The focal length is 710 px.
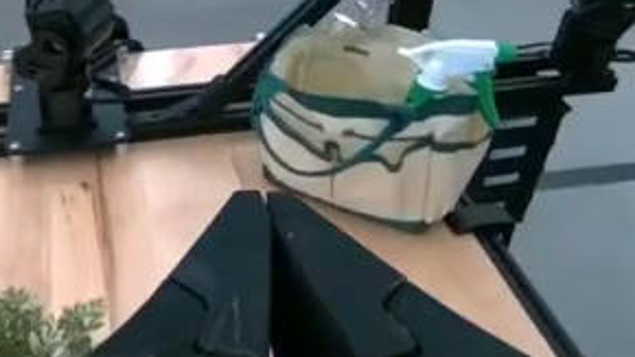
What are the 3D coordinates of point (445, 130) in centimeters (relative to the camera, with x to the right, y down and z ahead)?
(10.3, -4.1, 60.9)

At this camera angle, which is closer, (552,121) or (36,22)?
(36,22)

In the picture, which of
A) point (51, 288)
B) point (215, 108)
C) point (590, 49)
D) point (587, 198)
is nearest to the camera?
point (51, 288)

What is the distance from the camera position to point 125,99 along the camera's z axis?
765mm

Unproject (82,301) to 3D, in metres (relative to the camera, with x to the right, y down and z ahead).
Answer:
(-0.195, 0.102, 0.574)

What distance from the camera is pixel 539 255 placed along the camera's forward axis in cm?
190.4

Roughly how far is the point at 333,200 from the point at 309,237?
580 mm

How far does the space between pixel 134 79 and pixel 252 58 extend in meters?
0.177

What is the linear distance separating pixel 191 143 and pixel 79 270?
20.4 centimetres

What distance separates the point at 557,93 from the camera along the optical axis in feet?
2.878

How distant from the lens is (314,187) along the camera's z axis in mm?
657

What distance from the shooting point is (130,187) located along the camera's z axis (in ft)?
2.251

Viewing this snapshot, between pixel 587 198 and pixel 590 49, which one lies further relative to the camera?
pixel 587 198

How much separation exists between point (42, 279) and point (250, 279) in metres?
0.563

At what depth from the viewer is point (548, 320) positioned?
0.624 metres

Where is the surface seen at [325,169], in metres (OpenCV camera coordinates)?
(0.004, -0.008, 0.624)

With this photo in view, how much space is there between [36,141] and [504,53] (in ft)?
1.481

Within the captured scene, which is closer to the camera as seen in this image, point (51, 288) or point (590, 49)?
point (51, 288)

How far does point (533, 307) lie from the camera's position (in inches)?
24.88

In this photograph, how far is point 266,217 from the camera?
0.311 feet

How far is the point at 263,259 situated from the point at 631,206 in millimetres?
2184

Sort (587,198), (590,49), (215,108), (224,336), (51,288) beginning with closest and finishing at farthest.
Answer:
1. (224,336)
2. (51,288)
3. (215,108)
4. (590,49)
5. (587,198)

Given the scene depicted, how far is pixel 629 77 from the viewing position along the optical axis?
2664 millimetres
